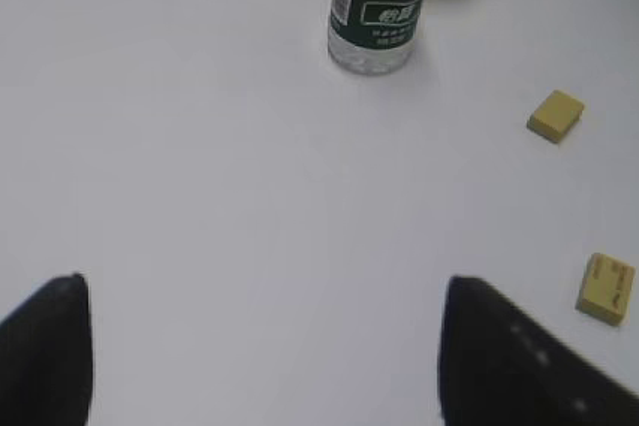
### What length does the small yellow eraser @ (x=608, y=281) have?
3.3 centimetres

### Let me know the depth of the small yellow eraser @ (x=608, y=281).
38.6 centimetres

